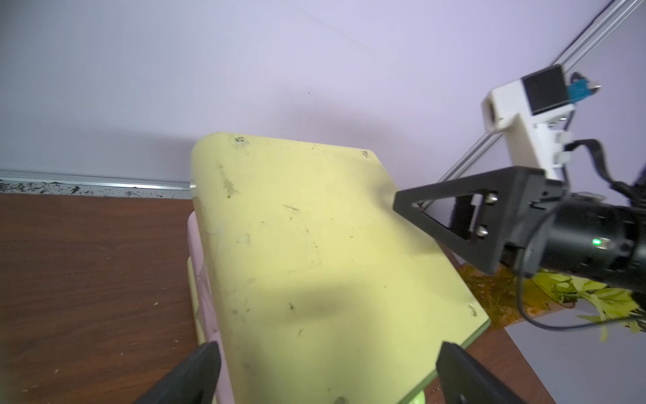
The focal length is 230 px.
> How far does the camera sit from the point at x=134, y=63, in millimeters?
270
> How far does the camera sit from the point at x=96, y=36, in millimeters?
243
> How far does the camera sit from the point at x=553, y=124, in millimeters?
182
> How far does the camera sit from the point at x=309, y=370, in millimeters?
104
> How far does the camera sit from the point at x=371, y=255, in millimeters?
163
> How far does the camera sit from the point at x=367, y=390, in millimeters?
109
